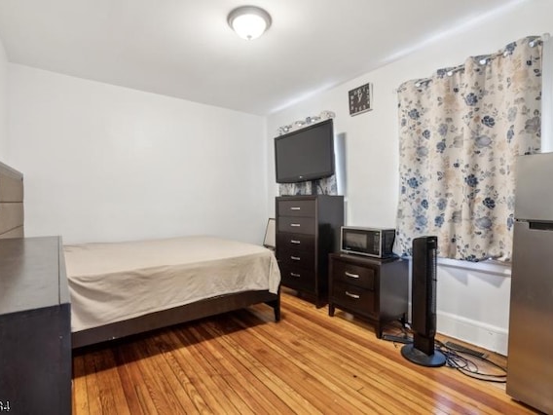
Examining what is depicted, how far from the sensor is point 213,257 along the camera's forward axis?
2474mm

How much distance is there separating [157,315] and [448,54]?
3.22 metres

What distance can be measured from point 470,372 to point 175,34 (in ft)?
11.1

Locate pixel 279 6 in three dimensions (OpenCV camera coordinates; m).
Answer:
(0.02, -1.46, 2.11)

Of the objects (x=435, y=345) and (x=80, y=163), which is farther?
(x=80, y=163)

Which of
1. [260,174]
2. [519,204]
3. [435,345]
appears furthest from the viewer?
[260,174]

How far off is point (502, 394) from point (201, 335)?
84.3 inches

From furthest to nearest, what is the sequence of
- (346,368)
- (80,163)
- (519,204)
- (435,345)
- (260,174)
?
(260,174)
(80,163)
(435,345)
(346,368)
(519,204)

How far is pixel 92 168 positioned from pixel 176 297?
2.16 m

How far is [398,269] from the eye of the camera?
269 cm

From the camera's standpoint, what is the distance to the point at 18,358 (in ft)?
1.82

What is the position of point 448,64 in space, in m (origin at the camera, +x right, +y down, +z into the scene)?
(1.48, -1.23, 2.55)

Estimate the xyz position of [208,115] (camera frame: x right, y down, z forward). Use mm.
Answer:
(-1001, -1354, 4251)

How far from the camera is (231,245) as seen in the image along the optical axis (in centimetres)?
315

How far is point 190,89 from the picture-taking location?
3.63 metres

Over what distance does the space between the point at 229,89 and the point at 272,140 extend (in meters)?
1.28

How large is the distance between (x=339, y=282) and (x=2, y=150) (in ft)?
11.2

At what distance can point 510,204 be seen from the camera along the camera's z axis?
210 centimetres

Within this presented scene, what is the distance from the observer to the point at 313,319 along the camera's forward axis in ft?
9.50

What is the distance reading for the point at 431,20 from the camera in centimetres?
234

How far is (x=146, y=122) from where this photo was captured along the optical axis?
12.2 ft

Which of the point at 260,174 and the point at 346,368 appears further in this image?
the point at 260,174

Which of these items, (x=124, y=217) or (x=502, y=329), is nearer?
(x=502, y=329)
